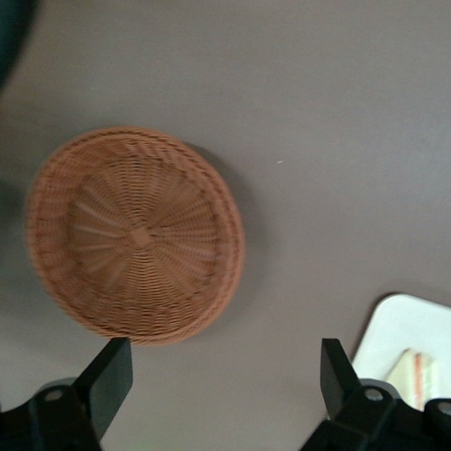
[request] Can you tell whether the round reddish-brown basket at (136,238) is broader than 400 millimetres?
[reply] No
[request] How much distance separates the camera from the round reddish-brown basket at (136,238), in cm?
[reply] Approx. 51.1 centimetres
